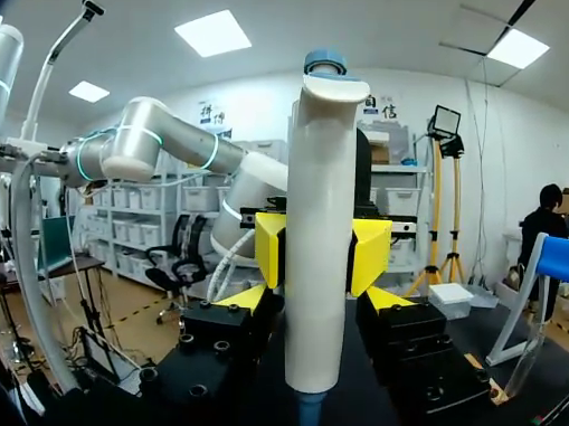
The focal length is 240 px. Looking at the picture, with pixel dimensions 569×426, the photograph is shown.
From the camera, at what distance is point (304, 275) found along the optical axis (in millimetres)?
78

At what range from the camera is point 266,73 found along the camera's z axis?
2.497 meters

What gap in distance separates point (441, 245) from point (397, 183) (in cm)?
81.6

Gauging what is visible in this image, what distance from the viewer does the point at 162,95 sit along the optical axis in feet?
9.595

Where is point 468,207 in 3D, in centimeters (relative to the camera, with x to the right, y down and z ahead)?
(197.4, -3.5, 197.8)

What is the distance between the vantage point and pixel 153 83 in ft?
8.399

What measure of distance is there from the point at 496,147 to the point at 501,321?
8.637 feet

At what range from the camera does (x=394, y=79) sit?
2134mm

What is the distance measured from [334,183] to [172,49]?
278.9 centimetres

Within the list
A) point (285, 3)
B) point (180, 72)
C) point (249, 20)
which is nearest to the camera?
point (285, 3)

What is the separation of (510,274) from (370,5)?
2.780 meters

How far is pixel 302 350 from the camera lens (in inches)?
3.19

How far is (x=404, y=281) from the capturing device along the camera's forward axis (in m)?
2.003

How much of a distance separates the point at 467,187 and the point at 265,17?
2.653 m

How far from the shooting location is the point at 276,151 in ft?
6.572

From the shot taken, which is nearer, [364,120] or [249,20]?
[249,20]

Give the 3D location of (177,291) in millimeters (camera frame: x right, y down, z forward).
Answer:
(-1230, 880, 2371)

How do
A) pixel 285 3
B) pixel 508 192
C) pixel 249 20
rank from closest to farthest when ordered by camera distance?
pixel 285 3, pixel 249 20, pixel 508 192

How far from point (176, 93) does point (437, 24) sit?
3320mm

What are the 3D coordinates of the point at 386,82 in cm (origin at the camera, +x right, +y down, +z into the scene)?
(109.7, -146.4, 215.9)

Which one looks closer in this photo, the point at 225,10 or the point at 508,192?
the point at 225,10

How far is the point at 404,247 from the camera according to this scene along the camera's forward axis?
1.713 metres

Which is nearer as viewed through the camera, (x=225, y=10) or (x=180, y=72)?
(x=225, y=10)
